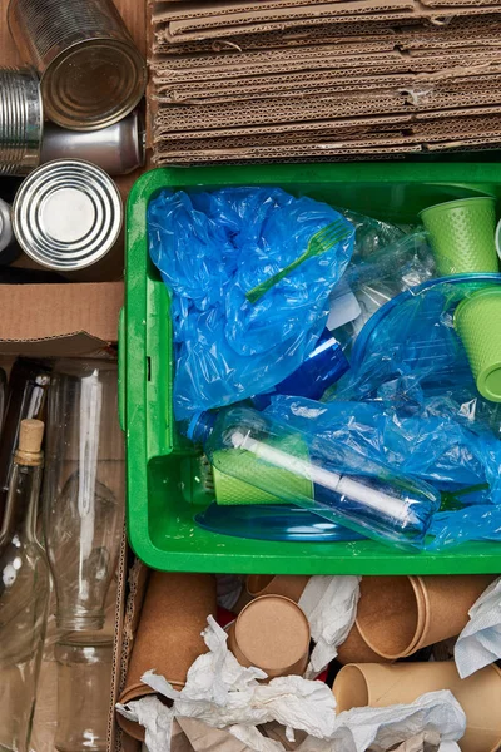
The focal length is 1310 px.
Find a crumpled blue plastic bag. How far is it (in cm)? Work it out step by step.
Pixel: (223, 278)
Opposite edges: (223, 404), (256, 188)
Apparent size = √((256 − 223)² + (404 − 188)²) = 219 px
Real size ≈ 15.3 cm
Depth = focal length × real size ÷ apparent size = 1310 × 15.3 ÷ 219 = 91.5 cm
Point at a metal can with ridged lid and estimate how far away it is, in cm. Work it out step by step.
Pixel: (68, 214)
Opposite edges: (53, 268), (83, 161)
Apparent size = √((83 − 53)² + (268 − 161)²) = 111 px
Real size ≈ 8.0 cm
Depth = focal length × real size ÷ apparent size = 1310 × 8.0 ÷ 111 = 94.4 cm
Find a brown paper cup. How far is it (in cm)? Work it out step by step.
Pixel: (168, 632)
Opposite edges: (124, 730), (194, 574)
Apparent size = √((194 − 124)² + (730 − 574)²) = 171 px
Real size ≈ 12.0 cm
Depth = focal length × real size ÷ apparent size = 1310 × 12.0 ÷ 171 = 91.9 cm
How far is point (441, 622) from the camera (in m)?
0.888
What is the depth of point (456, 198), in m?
0.928
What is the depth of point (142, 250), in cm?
89.9
